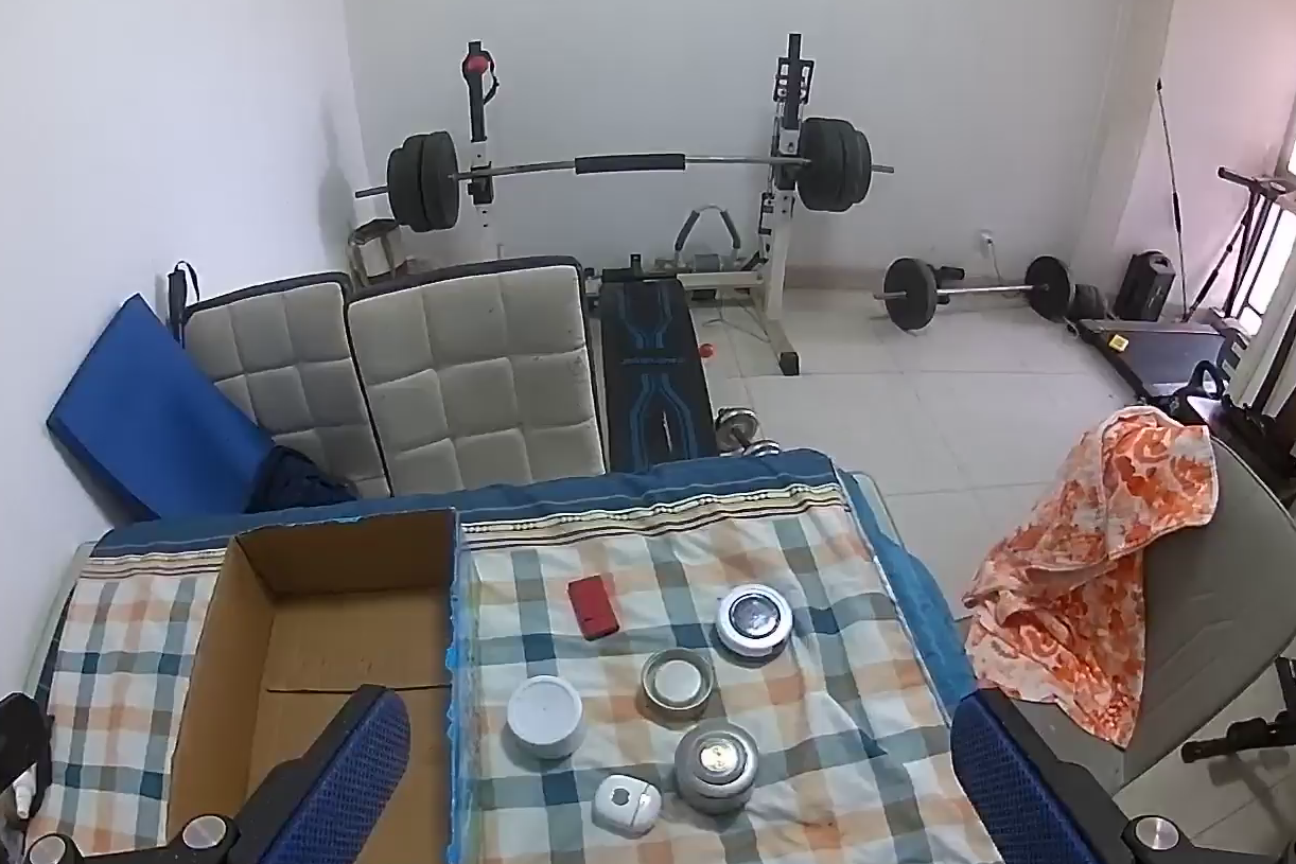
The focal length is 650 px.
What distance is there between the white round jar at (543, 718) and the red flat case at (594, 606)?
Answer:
0.146 meters
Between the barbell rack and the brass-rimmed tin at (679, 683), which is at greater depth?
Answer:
the barbell rack
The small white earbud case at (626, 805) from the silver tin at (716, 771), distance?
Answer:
0.083 meters
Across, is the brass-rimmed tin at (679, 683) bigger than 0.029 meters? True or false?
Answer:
true
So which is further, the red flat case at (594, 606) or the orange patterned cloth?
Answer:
the orange patterned cloth
